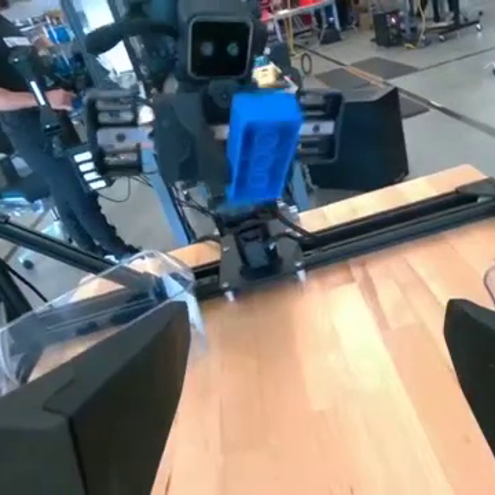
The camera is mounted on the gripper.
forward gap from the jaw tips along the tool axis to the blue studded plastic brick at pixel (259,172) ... 0.154 meters.
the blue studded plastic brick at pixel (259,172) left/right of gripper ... Left.
